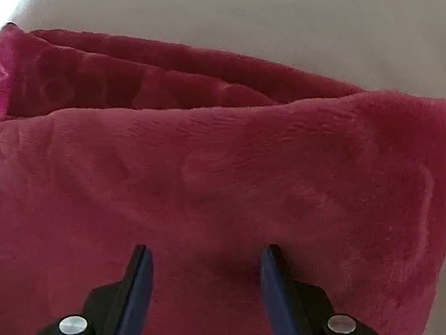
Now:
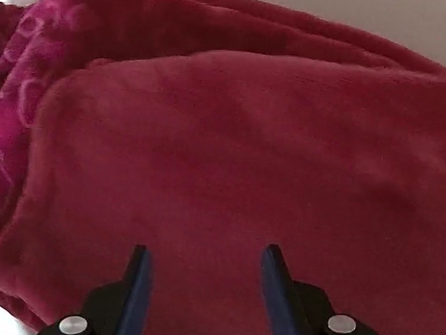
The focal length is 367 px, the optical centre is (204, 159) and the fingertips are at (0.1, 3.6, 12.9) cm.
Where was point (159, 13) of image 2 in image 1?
[48, 65]
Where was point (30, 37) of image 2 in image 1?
out of view
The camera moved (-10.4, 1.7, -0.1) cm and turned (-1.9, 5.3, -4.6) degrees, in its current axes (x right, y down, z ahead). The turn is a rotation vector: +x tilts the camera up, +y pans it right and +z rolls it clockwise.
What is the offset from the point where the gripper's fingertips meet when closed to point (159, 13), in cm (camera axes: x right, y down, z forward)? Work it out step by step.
Match in image 1: (48, 65)
Lens distortion: too large to triangulate
Depth by eye ~ 22.2 cm
Right of the camera ~ -2.9 cm
Down from the camera ~ -9.4 cm
From the fingertips = (right, down, depth) - fingertips = (-2.9, -9.4, 22.2) - (0.1, 3.6, 12.9) = (-3.0, -13.0, 9.3) cm
Is that point where the fingertips would close? no
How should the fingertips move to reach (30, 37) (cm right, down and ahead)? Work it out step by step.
Match in image 1: out of view, so can't triangulate
Depth by eye ~ 25.5 cm
Right of the camera ~ -13.9 cm
Down from the camera ~ -9.6 cm
From the fingertips = (right, down, depth) - fingertips = (-13.9, -9.6, 25.5) - (0.1, 3.6, 12.9) = (-14.0, -13.2, 12.6) cm
Is that point where the fingertips would close? no
